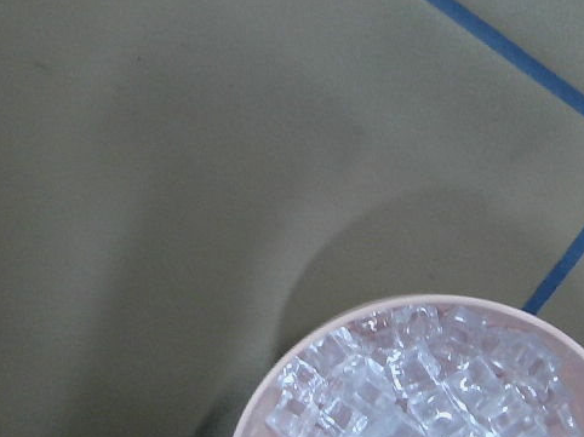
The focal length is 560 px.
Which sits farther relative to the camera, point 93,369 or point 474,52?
point 93,369

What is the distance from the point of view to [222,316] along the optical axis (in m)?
0.357

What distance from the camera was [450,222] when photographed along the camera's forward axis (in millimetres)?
347

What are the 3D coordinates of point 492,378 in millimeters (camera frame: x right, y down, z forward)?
(107, 85, 295)

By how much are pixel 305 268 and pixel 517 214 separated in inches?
5.36

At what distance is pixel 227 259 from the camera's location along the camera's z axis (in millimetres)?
354

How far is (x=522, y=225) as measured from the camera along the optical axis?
0.345 metres

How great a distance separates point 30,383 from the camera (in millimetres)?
366

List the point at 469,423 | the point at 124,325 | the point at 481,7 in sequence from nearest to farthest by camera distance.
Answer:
1. the point at 469,423
2. the point at 481,7
3. the point at 124,325

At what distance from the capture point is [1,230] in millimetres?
358

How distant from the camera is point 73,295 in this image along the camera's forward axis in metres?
0.360

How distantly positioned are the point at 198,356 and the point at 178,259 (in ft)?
0.210

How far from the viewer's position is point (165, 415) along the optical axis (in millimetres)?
364

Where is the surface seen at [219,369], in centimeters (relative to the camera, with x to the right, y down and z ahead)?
(-4.6, 9.8, 36.0)

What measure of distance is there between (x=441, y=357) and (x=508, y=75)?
0.174 m

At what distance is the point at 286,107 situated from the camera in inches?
13.57

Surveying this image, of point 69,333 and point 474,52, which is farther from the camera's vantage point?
point 69,333

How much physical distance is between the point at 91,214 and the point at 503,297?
26.4cm

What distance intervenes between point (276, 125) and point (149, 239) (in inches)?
4.22

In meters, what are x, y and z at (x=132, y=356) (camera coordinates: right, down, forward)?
(-0.103, 0.089, 0.362)

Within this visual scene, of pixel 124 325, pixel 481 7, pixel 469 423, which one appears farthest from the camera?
pixel 124 325

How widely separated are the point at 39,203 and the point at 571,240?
334 mm
